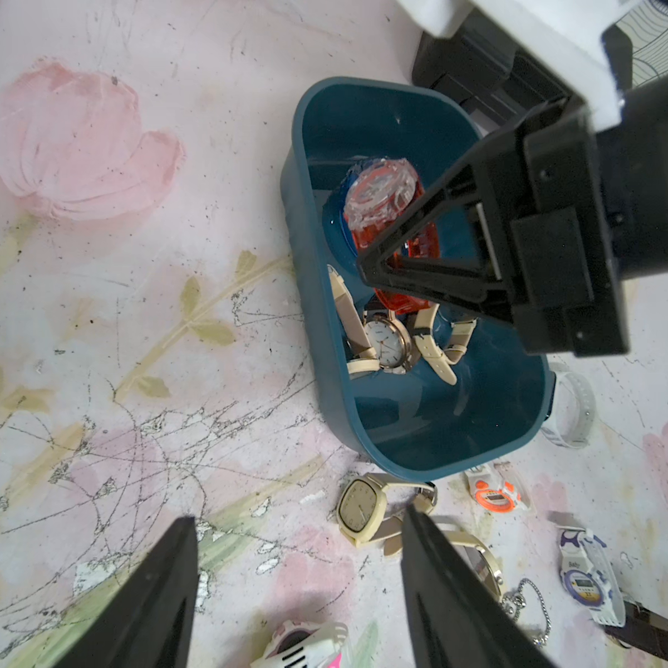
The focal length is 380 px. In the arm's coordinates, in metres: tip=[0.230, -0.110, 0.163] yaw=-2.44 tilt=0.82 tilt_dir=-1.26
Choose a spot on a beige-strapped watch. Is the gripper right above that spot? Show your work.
Beige-strapped watch: pixel (437, 355)
Spot straight below the gripper: (210, 478)
Gap right in the picture ≈ 0.150 m
Gap up in the picture ≈ 0.076 m
Picture right, in the arm's axes = (cos(yaw), sin(yaw)) = (cos(-2.44), sin(-2.44)) = (-0.764, -0.645)
Picture up, in the arm's axes = (-sin(yaw), cos(yaw)) = (0.645, -0.764)
Move = gap right * picture right + gap up * picture up = 0.150 * (-0.764, -0.645) + 0.076 * (0.645, -0.764) = (-0.066, -0.155) m
Target = tip + move = (0.230, -0.110) + (-0.066, -0.155) = (0.164, -0.265) m
Distance to move = sqrt((-0.066)^2 + (-0.155)^2) = 0.168 m
Lined up (within 0.02 m)? 0.168 >= 0.02, so no
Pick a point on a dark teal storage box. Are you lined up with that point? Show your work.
Dark teal storage box: pixel (429, 427)
Spot straight below the gripper: (210, 478)
Gap right in the picture ≈ 0.159 m
Gap up in the picture ≈ 0.030 m
Picture right, in the arm's axes = (cos(yaw), sin(yaw)) = (cos(-2.44), sin(-2.44)) = (-0.764, -0.645)
Picture up, in the arm's axes = (-sin(yaw), cos(yaw)) = (0.645, -0.764)
Move = gap right * picture right + gap up * picture up = 0.159 * (-0.764, -0.645) + 0.030 * (0.645, -0.764) = (-0.102, -0.125) m
Target = tip + move = (0.230, -0.110) + (-0.102, -0.125) = (0.128, -0.235) m
Distance to move = sqrt((-0.102)^2 + (-0.125)^2) = 0.161 m
Lined up (within 0.02 m)? 0.161 >= 0.02, so no
